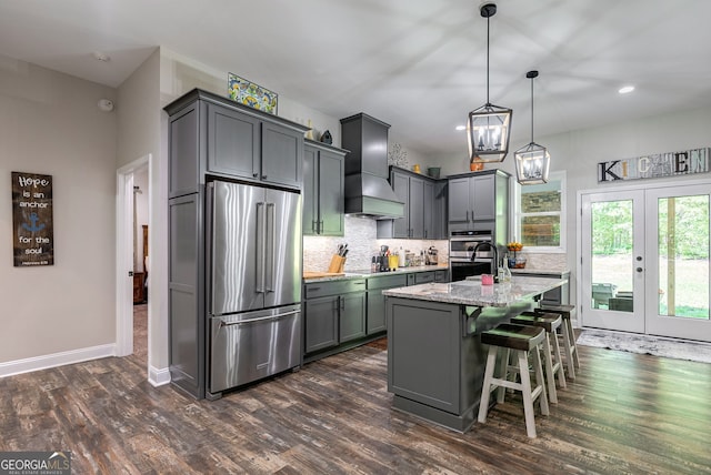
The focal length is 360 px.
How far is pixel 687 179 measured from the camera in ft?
16.2

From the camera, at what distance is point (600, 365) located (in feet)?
12.9

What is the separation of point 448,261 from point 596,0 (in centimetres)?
448

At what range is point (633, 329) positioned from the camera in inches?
207

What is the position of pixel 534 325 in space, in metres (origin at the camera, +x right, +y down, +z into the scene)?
(1.55, 0.76, 3.12)

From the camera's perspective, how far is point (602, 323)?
5.52m

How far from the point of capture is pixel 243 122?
3357mm

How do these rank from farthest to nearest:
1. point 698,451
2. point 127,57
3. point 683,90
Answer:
1. point 683,90
2. point 127,57
3. point 698,451

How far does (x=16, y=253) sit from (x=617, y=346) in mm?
6940

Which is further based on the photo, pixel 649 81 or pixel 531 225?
pixel 531 225

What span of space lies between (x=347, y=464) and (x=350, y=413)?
651 mm

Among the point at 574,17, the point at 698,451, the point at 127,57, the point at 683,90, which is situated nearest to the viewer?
the point at 698,451

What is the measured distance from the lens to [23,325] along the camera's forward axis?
3646 millimetres

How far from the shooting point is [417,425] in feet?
8.57

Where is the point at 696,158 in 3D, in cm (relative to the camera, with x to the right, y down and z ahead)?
(459, -107, 487)

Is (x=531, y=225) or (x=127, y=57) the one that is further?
(x=531, y=225)

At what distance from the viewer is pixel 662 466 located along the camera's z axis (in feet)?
6.98

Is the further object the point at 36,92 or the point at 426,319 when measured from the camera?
the point at 36,92

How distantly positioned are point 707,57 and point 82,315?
698 centimetres

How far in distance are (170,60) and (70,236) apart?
2.23m

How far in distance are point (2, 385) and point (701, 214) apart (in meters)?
8.20

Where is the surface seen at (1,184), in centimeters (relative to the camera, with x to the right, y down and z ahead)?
(-346, -52, 353)

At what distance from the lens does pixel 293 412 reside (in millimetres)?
2838
